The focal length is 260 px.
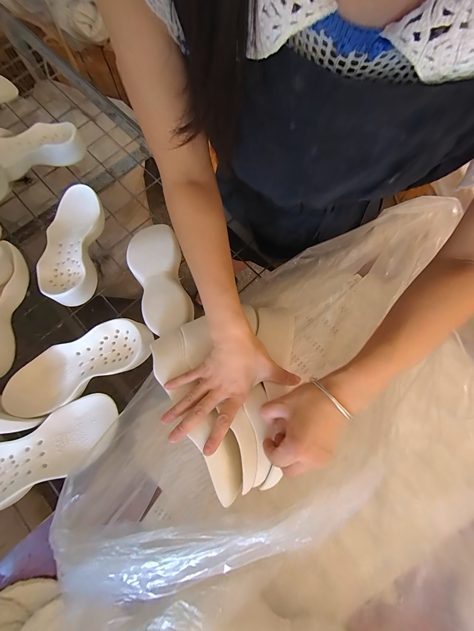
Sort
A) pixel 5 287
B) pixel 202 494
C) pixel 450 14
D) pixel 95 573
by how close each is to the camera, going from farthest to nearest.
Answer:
pixel 5 287, pixel 202 494, pixel 95 573, pixel 450 14

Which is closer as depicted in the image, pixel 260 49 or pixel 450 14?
pixel 450 14

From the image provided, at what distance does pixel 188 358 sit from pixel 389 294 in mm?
358

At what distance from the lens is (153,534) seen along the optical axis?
0.959ft

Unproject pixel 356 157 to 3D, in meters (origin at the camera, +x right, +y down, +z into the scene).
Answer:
(0.098, -0.130, 0.211)

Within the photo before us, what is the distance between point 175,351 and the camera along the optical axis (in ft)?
1.265

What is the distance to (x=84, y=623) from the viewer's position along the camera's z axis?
0.968 ft

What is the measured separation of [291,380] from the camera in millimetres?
351

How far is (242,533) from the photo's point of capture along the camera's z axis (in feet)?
0.860

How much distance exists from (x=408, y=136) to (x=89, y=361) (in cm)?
51.9

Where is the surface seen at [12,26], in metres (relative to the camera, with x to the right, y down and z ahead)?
(-0.743, -0.957, 0.846)

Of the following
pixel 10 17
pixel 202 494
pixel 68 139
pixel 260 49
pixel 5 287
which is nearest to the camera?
pixel 260 49

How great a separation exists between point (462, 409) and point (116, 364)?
51.8 centimetres

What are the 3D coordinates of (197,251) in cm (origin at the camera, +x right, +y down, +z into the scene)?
(-4.8, -7.6, 30.5)

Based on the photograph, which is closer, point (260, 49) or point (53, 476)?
point (260, 49)

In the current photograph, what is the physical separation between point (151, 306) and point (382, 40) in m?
0.428

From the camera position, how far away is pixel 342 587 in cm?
35.7

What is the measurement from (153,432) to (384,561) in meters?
0.381

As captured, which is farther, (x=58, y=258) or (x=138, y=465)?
(x=58, y=258)

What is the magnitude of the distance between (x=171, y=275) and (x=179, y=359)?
0.190 m

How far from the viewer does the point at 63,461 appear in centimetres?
41.9

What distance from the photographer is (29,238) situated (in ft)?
1.817

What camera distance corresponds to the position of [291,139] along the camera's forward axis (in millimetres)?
214
